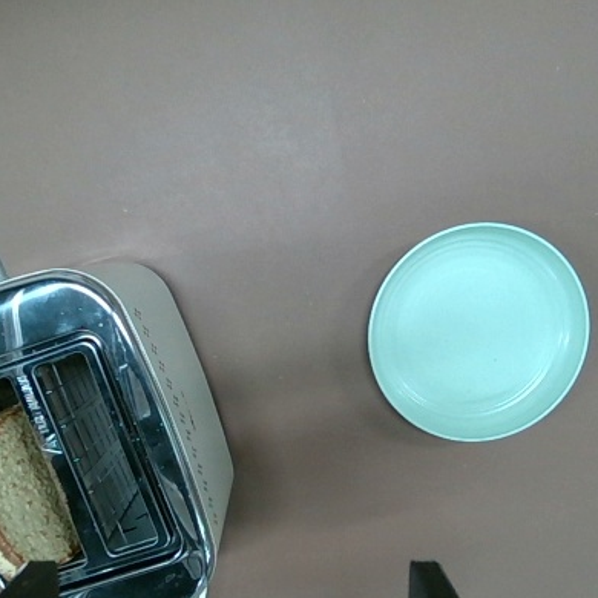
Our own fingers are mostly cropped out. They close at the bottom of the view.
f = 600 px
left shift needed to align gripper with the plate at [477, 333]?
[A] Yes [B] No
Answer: [B]
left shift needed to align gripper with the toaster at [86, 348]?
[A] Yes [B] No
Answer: [A]
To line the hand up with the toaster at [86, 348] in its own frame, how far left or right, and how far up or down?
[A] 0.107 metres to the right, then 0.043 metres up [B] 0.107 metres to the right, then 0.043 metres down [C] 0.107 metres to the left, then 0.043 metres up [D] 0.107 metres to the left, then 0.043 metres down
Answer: [C]
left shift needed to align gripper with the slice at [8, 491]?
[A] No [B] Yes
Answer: [B]
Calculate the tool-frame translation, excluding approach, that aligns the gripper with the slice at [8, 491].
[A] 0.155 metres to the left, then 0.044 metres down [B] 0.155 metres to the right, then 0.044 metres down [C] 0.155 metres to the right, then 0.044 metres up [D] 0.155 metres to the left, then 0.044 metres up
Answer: [A]
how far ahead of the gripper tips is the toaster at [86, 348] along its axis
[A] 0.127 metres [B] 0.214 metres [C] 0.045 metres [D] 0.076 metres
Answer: [B]
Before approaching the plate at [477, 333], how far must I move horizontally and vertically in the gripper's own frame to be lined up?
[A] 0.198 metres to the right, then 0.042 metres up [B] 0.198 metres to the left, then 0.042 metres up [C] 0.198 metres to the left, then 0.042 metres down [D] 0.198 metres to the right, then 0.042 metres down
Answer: [A]
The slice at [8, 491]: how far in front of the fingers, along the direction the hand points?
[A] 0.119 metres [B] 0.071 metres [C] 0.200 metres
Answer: [C]
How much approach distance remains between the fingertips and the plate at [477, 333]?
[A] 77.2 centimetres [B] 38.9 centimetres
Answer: [B]
